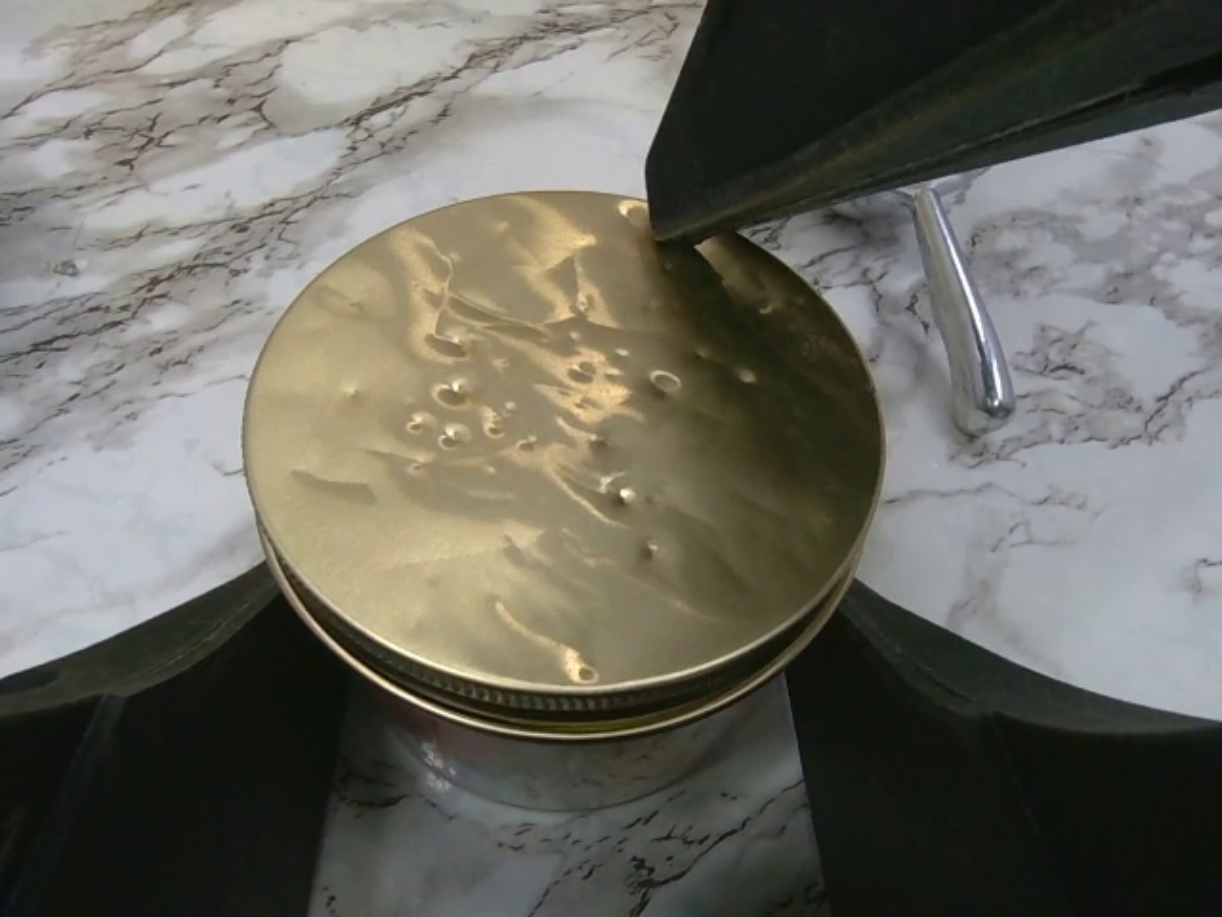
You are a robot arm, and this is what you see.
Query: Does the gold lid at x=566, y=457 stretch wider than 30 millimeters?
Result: Yes
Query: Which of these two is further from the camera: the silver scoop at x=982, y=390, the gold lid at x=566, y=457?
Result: Out of the silver scoop at x=982, y=390 and the gold lid at x=566, y=457, the one further from the camera is the silver scoop.
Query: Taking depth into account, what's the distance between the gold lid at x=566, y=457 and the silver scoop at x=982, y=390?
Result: In the real scene, the gold lid at x=566, y=457 and the silver scoop at x=982, y=390 are separated by 5.0 inches, point to point.
